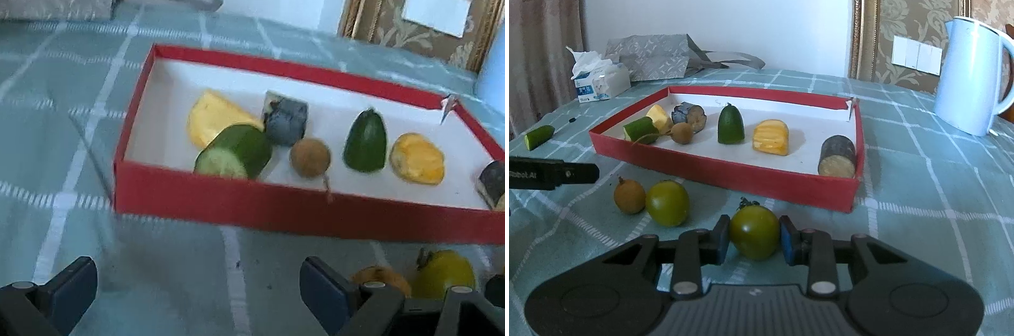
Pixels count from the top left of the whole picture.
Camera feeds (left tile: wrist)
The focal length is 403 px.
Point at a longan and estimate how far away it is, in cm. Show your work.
Pixel: (310, 157)
Edge pixels: (309, 137), (309, 178)
Apparent size = 178 - 137 = 41 px
Physical size: about 2.7 cm
Depth = focal length * physical size / apparent size = 403 * 2.7 / 41 = 26.5 cm
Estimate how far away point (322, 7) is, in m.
0.775
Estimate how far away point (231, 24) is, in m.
0.569
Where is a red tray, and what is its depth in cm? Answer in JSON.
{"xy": [310, 196], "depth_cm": 19.9}
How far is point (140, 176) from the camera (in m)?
0.195
